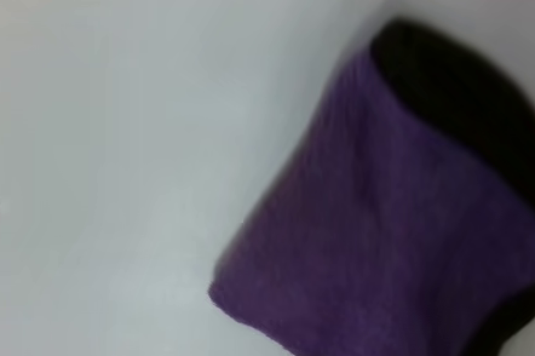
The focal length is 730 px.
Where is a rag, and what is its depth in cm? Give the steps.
Location: (396, 276)
Edge pixels: (293, 157), (527, 321)
Size in the image = sqrt((527 - 293)**2 + (321 - 157)**2) = 286 px
Real size ~ 10.2 cm
Depth = focal length * real size / size in the image = 730 * 10.2 / 286 = 26.0 cm
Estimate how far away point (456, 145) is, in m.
0.24
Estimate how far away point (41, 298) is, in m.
0.30
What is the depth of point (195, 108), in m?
0.26
